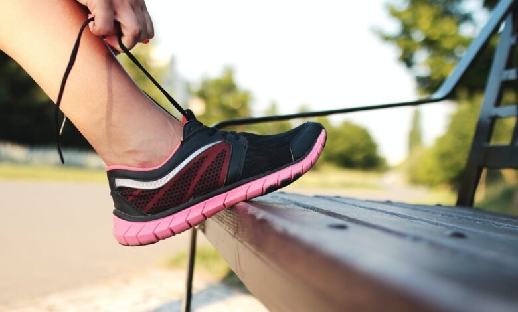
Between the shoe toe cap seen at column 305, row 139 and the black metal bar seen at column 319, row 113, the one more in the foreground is the shoe toe cap.
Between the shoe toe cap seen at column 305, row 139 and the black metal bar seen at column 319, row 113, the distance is 40.6 centimeters.
